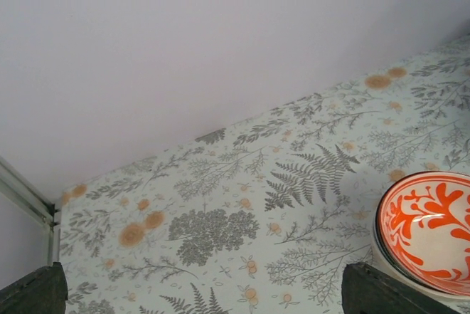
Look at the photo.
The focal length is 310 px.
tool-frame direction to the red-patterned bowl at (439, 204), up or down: Down.
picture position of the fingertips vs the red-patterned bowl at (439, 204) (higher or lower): Lower.
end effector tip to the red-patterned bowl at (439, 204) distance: 33.1 cm.
